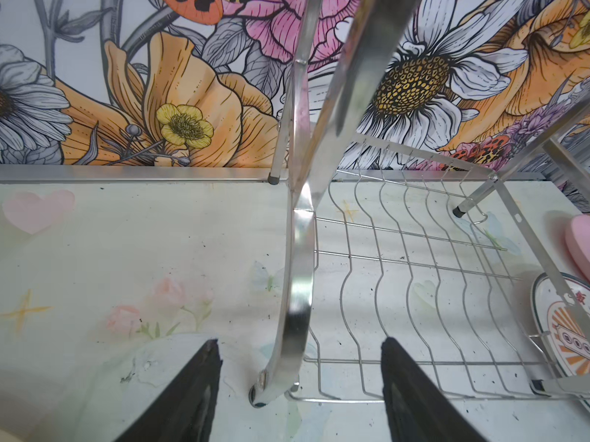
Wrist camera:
Tell me the distance from the camera to the spot at (360, 380). Tell me briefly.
It's 23 cm away.
At what distance from the camera does the spot at (579, 232) appear? Tell me briefly.
It's about 44 cm away.
How far away from the viewer does the spot at (156, 302) sit? Tell me briefly.
Around 23 cm.
Please report the distance between the lens and the spot at (541, 97). Tell me briefly.
Depth: 39 cm.
Need depth of the spot at (509, 279) from the camera. Tell me briefly.
35 cm from the camera.
How much distance separates the camera from the spot at (138, 141)? Tell me briefly.
30 cm or so.
